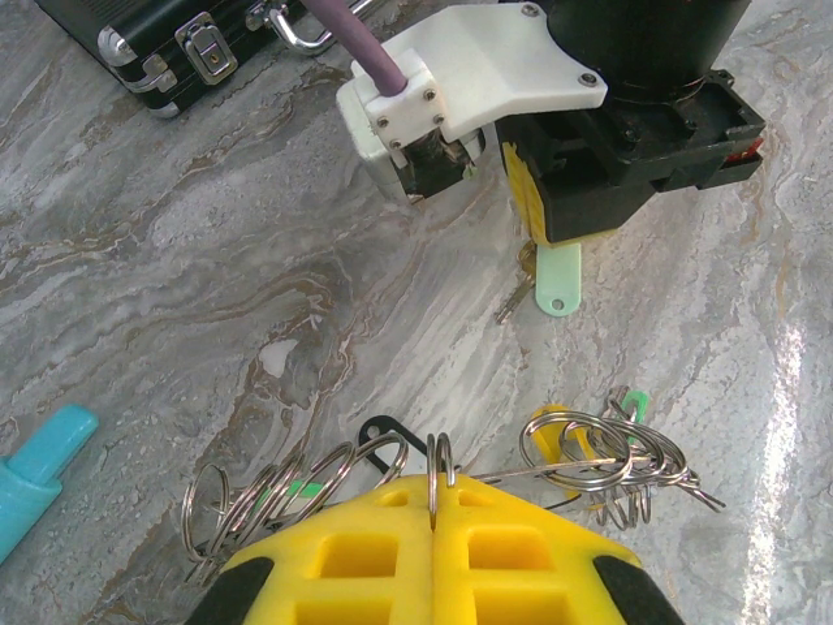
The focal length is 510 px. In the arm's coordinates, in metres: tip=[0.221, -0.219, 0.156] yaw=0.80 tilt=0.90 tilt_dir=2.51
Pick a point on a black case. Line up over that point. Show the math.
Black case: pixel (169, 48)
Spot straight below the gripper: (490, 531)
Offset right in the image ≈ -0.177 m
Offset up in the image ≈ 0.273 m
Image right, in the arm's axes = (cos(yaw), sin(yaw)) = (cos(0.80), sin(0.80)) = (0.697, 0.717)
Image up, in the arm's axes = (-sin(yaw), cos(yaw)) = (-0.717, 0.697)
Move = offset right * image right + offset up * image up = -0.177 * (0.697, 0.717) + 0.273 * (-0.717, 0.697) = (-0.319, 0.063) m
Target = tip + move = (0.221, -0.219) + (-0.319, 0.063) = (-0.098, -0.156) m
Length of the move = sqrt((-0.319)^2 + 0.063^2) = 0.325 m
Lined up to begin with (within 0.02 m)? 0.325 >= 0.02, so no
